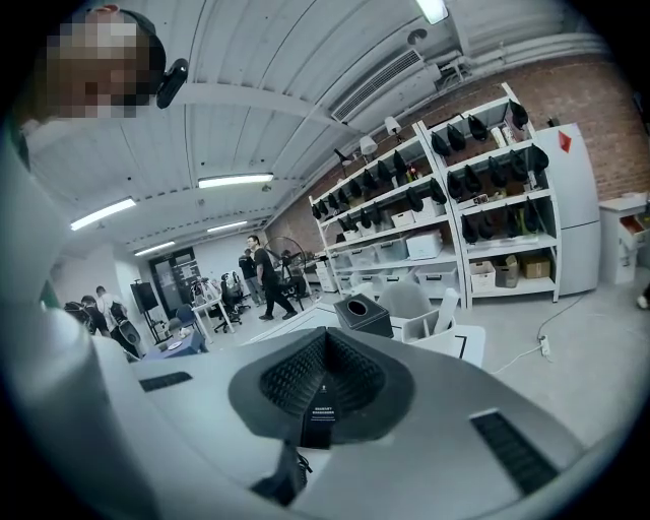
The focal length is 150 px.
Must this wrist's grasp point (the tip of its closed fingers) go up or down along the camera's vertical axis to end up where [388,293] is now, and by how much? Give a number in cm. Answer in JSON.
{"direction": "down", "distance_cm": 19.1}

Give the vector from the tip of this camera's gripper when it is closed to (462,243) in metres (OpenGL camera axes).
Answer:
(1.337, 0.160, -1.111)

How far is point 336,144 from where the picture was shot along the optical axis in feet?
8.906

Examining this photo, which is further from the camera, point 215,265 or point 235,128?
point 215,265

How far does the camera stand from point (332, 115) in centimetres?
161.6

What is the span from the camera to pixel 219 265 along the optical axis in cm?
483.5

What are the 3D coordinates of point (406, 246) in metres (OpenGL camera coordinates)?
(1.007, 0.099, -1.815)

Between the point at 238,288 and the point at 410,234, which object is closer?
the point at 410,234

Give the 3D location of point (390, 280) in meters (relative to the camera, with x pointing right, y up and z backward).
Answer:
(0.842, -0.357, -1.941)

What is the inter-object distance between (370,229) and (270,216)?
13.888ft

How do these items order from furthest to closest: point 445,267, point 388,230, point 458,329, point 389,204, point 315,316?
point 389,204 → point 388,230 → point 445,267 → point 315,316 → point 458,329

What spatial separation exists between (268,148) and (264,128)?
1.665ft

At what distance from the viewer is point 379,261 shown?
2109 mm

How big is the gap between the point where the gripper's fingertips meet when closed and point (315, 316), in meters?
0.682

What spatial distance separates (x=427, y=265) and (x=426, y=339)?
1.779 meters

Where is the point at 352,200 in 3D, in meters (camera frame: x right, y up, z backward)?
(0.373, 0.781, -2.147)

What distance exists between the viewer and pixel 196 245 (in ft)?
14.750

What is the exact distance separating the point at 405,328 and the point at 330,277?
9.977 feet

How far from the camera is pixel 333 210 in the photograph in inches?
107.31

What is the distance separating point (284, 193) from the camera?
439.4cm

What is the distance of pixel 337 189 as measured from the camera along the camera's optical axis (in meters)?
2.256

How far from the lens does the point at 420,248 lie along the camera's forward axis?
62.76 inches

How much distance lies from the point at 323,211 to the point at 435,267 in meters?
1.860

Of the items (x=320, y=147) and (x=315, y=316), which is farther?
(x=320, y=147)

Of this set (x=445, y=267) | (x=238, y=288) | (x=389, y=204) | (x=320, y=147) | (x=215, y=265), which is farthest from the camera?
(x=215, y=265)

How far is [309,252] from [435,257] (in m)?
3.344

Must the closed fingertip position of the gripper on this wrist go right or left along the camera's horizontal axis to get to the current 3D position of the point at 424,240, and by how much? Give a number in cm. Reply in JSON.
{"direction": "right", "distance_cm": 108.8}
